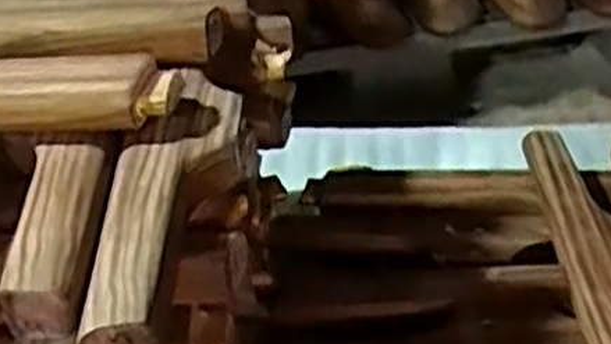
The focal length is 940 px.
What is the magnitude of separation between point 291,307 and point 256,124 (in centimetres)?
27.8

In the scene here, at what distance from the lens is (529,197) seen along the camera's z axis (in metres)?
1.087

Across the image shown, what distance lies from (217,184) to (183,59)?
17.6 centimetres

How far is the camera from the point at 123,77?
683 mm

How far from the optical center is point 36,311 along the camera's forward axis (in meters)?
0.548

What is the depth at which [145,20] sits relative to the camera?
2.630ft

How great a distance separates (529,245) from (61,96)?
0.565 m

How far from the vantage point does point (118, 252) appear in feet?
1.845

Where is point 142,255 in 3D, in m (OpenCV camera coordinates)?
(-0.098, 0.050, 0.561)

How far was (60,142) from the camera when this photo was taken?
0.677 metres

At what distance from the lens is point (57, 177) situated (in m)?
0.649

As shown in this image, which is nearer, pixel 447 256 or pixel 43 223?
pixel 43 223

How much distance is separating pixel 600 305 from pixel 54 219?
0.511 metres

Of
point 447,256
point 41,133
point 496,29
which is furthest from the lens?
point 496,29

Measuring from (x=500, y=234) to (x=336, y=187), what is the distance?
0.759ft

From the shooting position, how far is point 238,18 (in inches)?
32.55

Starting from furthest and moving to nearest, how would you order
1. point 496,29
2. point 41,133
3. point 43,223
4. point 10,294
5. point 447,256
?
point 496,29 > point 447,256 > point 41,133 > point 43,223 > point 10,294

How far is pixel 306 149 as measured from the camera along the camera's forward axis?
4.211 feet

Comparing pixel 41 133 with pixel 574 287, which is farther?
pixel 574 287

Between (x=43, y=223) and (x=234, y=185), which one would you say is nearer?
(x=43, y=223)

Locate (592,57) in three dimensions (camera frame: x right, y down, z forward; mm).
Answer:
(576, -229, 1923)

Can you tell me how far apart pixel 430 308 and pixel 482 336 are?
0.214 ft

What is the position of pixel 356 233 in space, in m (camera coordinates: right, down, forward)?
(0.058, 0.070, 1.072)
